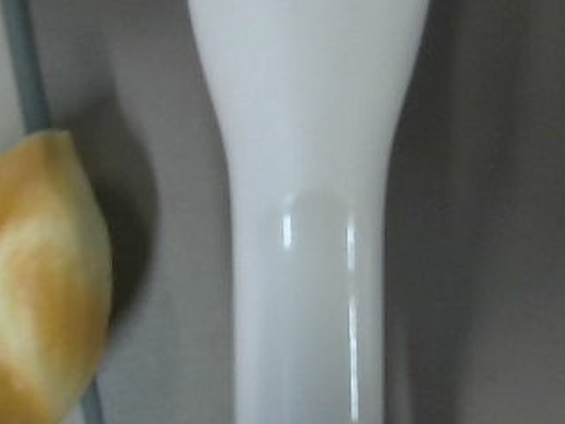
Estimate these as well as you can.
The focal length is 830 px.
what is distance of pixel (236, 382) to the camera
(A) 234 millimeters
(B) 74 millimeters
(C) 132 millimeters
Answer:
(C)
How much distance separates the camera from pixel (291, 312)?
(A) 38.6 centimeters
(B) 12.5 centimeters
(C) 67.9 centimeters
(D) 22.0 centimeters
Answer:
(B)
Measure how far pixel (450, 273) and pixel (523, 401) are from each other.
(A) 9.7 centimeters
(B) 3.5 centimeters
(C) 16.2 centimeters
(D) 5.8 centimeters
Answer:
(B)
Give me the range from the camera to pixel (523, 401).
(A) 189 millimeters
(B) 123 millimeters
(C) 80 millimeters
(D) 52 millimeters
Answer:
(A)
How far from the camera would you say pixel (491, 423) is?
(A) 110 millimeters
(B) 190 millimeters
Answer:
(B)
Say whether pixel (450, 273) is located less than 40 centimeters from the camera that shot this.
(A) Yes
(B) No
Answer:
(A)
